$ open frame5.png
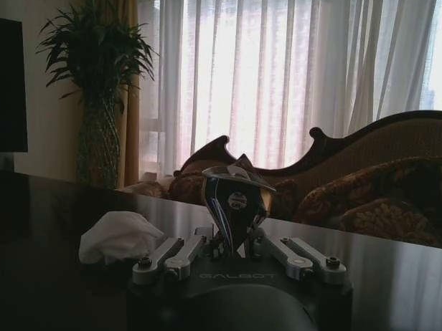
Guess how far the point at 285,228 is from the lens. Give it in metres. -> 0.39
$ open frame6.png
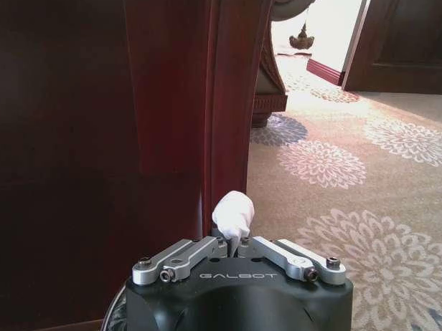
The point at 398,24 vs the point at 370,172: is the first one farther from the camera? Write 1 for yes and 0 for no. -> 1
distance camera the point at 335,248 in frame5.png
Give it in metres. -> 0.33
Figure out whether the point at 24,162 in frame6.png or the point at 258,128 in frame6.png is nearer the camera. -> point at 24,162 in frame6.png
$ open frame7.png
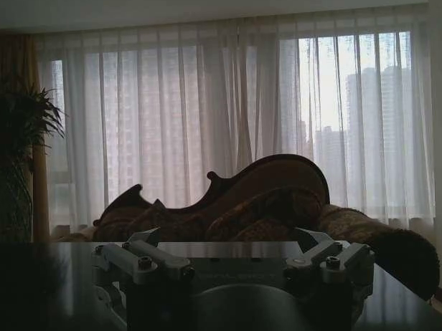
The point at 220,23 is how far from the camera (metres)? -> 2.58
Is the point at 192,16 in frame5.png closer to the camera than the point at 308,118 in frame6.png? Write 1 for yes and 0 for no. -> 0
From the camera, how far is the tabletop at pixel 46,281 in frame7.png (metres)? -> 0.54
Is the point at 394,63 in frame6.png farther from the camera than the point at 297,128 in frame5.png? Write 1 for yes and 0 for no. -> 0
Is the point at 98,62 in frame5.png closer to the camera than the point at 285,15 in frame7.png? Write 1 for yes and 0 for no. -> 1
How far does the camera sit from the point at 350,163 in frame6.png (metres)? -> 1.05
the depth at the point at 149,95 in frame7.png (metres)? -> 2.63
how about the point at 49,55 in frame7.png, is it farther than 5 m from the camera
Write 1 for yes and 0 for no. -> 0
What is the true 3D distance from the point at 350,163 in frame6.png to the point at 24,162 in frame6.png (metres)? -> 1.04
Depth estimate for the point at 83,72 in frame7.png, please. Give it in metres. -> 2.67
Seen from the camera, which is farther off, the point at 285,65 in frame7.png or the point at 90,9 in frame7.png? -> point at 285,65 in frame7.png
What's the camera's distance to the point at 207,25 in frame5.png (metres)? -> 2.36
